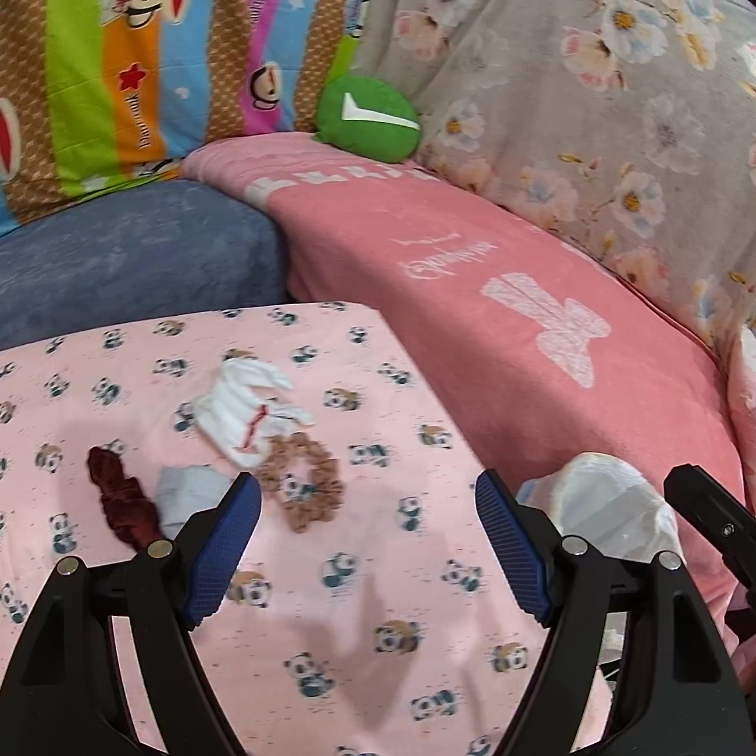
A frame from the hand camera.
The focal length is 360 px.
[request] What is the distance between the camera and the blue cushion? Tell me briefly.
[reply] The blue cushion sits about 49.9 centimeters away.
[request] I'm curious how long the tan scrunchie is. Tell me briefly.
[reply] It measures roughly 8.1 centimeters.
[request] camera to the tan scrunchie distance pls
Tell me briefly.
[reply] The tan scrunchie sits about 27.5 centimeters away.
